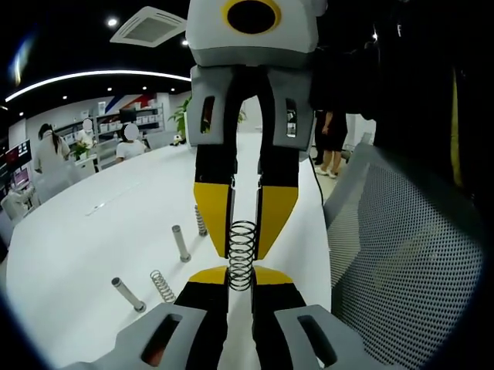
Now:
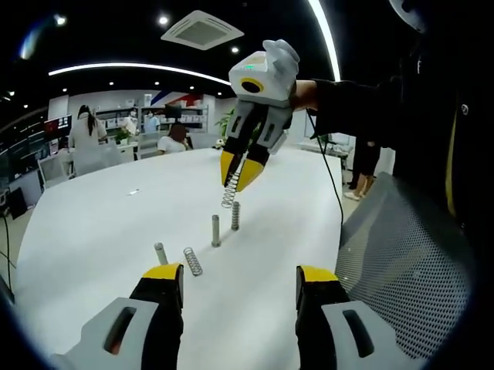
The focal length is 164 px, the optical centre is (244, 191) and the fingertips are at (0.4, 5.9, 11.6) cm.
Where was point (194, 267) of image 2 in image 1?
[165, 292]
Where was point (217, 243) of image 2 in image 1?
[186, 257]
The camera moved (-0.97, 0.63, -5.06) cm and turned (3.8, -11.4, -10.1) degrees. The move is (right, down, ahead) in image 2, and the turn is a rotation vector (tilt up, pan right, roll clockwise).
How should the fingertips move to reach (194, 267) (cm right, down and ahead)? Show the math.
Same point in image 1: (165, 292)
Lens distortion: too large to triangulate
Depth by eye ≈ 21.5 cm
Right of the camera ≈ -7.4 cm
Down from the camera ≈ 11.1 cm
Offset = (right, down, depth) - fingertips = (-7.4, 11.1, 21.5) - (0.4, 5.9, 11.6) = (-7.8, 5.2, 9.9) cm
Between the fingers? no
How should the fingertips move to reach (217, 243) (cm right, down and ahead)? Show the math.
Same point in image 1: (186, 257)
Lens distortion: too large to triangulate
Depth by eye ≈ 26.9 cm
Right of the camera ≈ -4.6 cm
Down from the camera ≈ 9.0 cm
Offset = (right, down, depth) - fingertips = (-4.6, 9.0, 26.9) - (0.4, 5.9, 11.6) = (-5.0, 3.1, 15.3) cm
Between the fingers? no
